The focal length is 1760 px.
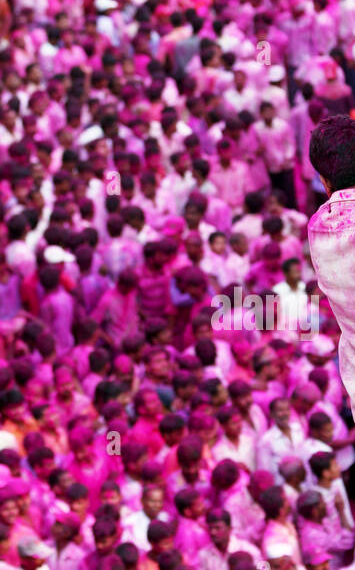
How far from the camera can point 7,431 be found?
932cm

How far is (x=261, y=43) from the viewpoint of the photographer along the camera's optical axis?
1474 centimetres

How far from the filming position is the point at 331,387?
9829 mm

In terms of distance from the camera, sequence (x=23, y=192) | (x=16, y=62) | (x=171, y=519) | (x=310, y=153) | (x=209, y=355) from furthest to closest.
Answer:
(x=16, y=62)
(x=23, y=192)
(x=209, y=355)
(x=171, y=519)
(x=310, y=153)

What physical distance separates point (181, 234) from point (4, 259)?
1137mm

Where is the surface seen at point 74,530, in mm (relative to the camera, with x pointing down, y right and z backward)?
(1164, -489, -8352)

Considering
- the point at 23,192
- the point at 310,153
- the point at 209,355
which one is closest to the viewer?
the point at 310,153

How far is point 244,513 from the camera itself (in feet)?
28.6

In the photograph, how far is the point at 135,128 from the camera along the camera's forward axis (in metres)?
13.0

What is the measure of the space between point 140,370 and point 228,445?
1.06 m

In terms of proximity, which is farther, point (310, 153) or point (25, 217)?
point (25, 217)

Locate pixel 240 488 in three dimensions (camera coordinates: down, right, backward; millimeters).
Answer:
(1015, 314, -8764)

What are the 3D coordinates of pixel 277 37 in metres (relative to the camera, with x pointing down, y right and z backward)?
(-2.12, 0.86, -15.16)

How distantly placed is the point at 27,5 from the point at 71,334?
23.2ft

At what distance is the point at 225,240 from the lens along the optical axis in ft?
36.6

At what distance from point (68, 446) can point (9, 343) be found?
1.28 meters

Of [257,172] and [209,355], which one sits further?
[257,172]

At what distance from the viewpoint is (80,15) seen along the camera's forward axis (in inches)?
668

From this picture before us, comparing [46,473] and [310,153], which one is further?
[46,473]

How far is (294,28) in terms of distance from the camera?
50.2 ft

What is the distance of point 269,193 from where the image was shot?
1215 centimetres

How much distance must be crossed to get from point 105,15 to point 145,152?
458 cm

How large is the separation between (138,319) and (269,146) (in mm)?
2789
